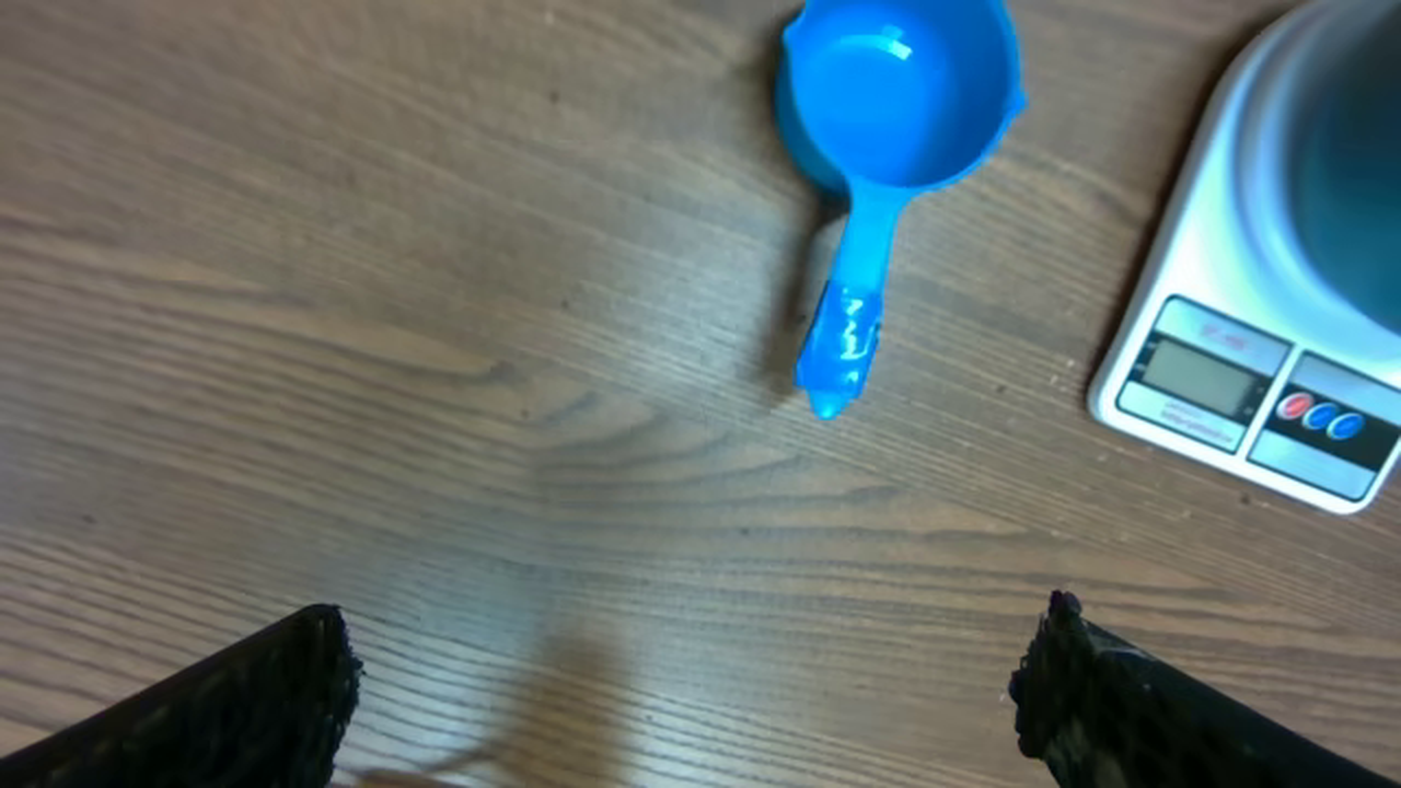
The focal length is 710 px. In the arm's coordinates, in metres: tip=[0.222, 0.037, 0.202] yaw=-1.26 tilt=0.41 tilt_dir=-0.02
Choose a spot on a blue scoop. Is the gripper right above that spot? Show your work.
Blue scoop: pixel (902, 101)
Spot straight below the gripper: (632, 441)
Offset right in the picture ≈ 0.114 m
Offset up in the picture ≈ 0.145 m
Picture right, in the arm's axes = (cos(yaw), sin(yaw)) = (cos(-1.26), sin(-1.26)) = (0.306, -0.952)
Picture up, in the arm's axes = (-sin(yaw), cos(yaw)) = (0.952, 0.306)
Move = offset right * picture right + offset up * picture up = 0.114 * (0.306, -0.952) + 0.145 * (0.952, 0.306) = (0.173, -0.064) m
New position = tip + move = (0.222, 0.037) + (0.173, -0.064) = (0.395, -0.027) m
Distance to move = sqrt(0.173^2 + (-0.064)^2) = 0.184 m
Lined up (within 0.02 m)? 0.184 >= 0.02, so no
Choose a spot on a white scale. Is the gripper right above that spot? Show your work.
White scale: pixel (1248, 379)
Spot straight below the gripper: (632, 441)
Offset right in the picture ≈ 0.277 m
Offset up in the picture ≈ 0.028 m
Picture right, in the arm's axes = (cos(yaw), sin(yaw)) = (cos(-1.26), sin(-1.26)) = (0.306, -0.952)
Picture up, in the arm's axes = (-sin(yaw), cos(yaw)) = (0.952, 0.306)
Move = offset right * picture right + offset up * picture up = 0.277 * (0.306, -0.952) + 0.028 * (0.952, 0.306) = (0.111, -0.255) m
New position = tip + move = (0.222, 0.037) + (0.111, -0.255) = (0.333, -0.218) m
Distance to move = sqrt(0.111^2 + (-0.255)^2) = 0.278 m
Lined up (within 0.02 m)? 0.278 >= 0.02, so no
